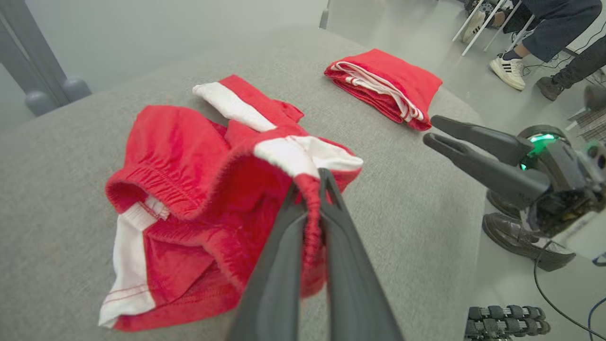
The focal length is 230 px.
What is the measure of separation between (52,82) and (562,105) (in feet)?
8.766

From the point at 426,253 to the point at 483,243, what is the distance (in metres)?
0.626

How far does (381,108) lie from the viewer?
0.351 metres

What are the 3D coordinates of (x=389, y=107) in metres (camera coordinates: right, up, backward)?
(0.131, 0.095, -0.347)

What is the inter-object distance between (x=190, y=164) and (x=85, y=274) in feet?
0.345

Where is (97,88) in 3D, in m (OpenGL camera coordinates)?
(-0.465, 0.185, -0.502)

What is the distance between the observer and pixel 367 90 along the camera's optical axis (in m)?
0.356

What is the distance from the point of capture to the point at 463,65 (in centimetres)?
165.3

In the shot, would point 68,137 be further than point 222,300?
Yes

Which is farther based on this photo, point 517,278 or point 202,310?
point 517,278

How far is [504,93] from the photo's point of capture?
4.926 feet

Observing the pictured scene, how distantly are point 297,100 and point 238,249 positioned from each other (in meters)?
0.243

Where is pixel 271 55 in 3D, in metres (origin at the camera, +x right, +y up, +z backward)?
(-0.056, 0.209, -0.412)

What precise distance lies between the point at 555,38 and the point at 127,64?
2.257 metres

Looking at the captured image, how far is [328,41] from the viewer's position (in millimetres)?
512

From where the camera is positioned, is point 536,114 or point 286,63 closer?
point 286,63

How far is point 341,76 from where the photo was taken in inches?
14.22

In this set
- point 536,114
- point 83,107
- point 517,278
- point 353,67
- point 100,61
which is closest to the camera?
point 83,107

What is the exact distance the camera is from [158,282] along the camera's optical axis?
0.525 ft

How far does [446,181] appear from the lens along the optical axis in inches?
12.15

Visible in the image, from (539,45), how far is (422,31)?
32.97 inches

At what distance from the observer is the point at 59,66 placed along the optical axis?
0.423 meters

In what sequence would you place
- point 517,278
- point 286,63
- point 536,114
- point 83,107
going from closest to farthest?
point 83,107, point 286,63, point 517,278, point 536,114
